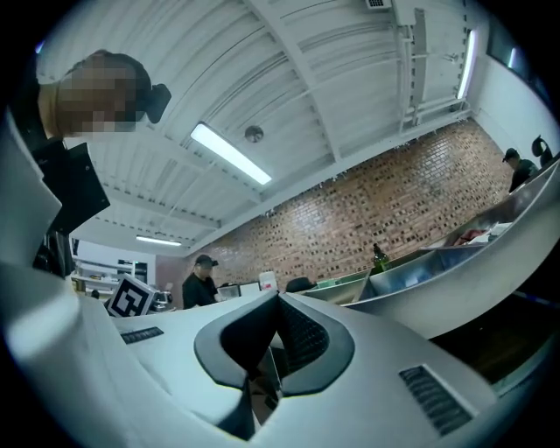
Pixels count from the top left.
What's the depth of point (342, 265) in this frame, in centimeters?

It's about 231.6 cm away.

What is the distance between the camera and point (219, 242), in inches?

Point (219, 242) sits about 182.6 in away.

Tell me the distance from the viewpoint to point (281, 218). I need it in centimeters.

Estimated at 336.3 cm.

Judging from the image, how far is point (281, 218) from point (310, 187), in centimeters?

About 106.2 cm.

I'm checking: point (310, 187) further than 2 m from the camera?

Yep

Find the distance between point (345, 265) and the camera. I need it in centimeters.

About 229.0 cm.

